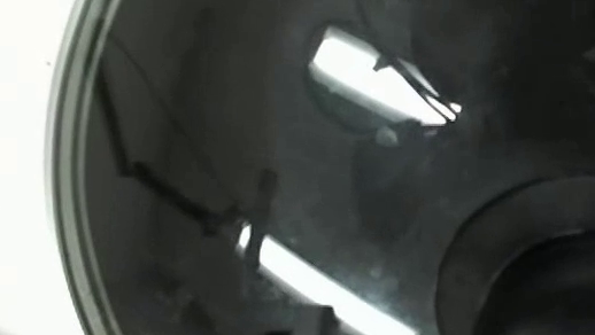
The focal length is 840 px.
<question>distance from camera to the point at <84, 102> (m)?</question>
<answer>0.202 meters</answer>
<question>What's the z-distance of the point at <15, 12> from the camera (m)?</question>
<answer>0.318 meters</answer>
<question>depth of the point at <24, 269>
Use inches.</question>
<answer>14.0 inches</answer>
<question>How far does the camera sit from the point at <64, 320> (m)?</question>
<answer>0.361 meters</answer>
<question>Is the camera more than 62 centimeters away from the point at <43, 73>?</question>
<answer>No</answer>
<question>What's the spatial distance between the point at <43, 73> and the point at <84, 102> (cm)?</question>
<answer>13.1 centimeters</answer>
